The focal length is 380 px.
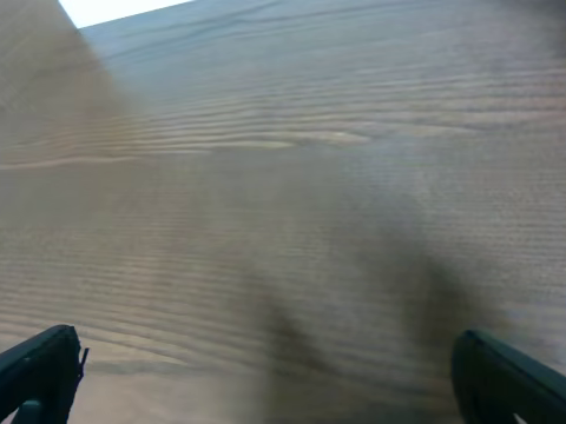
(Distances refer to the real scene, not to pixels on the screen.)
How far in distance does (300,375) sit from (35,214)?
0.30 m

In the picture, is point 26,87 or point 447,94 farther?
point 26,87

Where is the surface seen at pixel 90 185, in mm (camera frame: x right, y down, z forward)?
(-186, -26, 360)

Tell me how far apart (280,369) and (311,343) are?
0.074 feet

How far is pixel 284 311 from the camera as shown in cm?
23.1

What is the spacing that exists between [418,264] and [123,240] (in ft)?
0.73

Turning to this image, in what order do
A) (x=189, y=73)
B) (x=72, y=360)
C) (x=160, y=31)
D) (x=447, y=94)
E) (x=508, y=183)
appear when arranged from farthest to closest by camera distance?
1. (x=160, y=31)
2. (x=189, y=73)
3. (x=447, y=94)
4. (x=508, y=183)
5. (x=72, y=360)

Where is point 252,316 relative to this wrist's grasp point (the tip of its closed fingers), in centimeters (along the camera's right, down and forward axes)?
(-1.3, 3.0, 13.9)

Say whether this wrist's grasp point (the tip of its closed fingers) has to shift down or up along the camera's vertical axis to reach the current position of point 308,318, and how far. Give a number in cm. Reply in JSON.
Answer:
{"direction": "down", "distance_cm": 2.8}

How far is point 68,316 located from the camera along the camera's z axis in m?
0.27

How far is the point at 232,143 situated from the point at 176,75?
0.17m

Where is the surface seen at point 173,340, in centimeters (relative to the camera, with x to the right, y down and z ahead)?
(-6.9, 8.1, 23.7)

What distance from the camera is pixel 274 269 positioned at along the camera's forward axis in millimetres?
251

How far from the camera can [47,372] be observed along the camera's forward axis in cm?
8.0

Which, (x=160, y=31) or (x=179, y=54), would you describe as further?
(x=160, y=31)

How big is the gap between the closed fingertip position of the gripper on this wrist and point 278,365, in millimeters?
127

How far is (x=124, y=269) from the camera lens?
11.18 inches

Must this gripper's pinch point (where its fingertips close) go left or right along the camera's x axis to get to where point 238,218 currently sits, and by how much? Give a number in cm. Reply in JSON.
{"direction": "left", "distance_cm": 2.8}

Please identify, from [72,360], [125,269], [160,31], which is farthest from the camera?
[160,31]

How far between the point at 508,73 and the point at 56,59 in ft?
2.06

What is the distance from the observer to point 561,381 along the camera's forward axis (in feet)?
0.22

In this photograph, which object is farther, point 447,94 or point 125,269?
point 447,94

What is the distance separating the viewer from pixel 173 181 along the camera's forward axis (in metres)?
0.33

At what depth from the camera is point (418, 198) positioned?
25.7cm

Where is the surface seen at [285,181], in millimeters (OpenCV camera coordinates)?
(2, -23, 297)

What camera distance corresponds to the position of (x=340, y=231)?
256mm

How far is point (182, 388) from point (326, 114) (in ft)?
0.78
